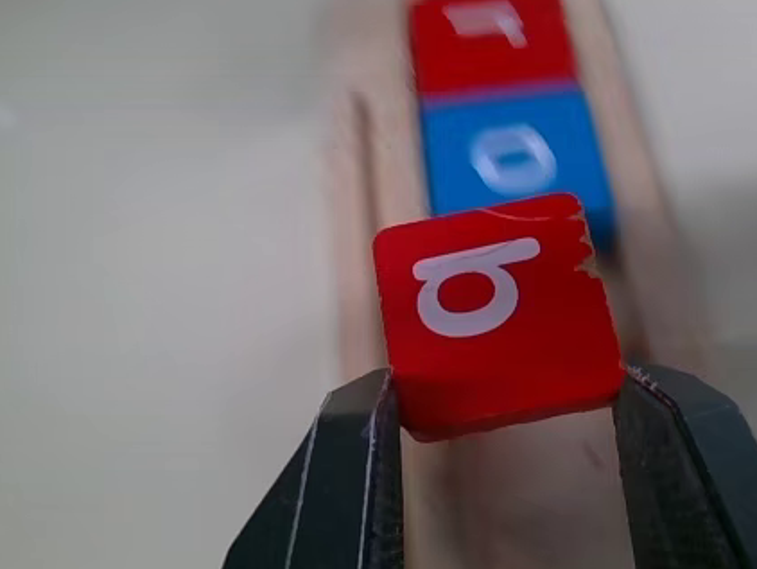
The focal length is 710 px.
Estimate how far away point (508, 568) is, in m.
0.105
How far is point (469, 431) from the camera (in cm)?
10.6
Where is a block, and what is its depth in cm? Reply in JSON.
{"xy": [494, 304], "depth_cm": 10.3}
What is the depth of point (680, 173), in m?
0.135
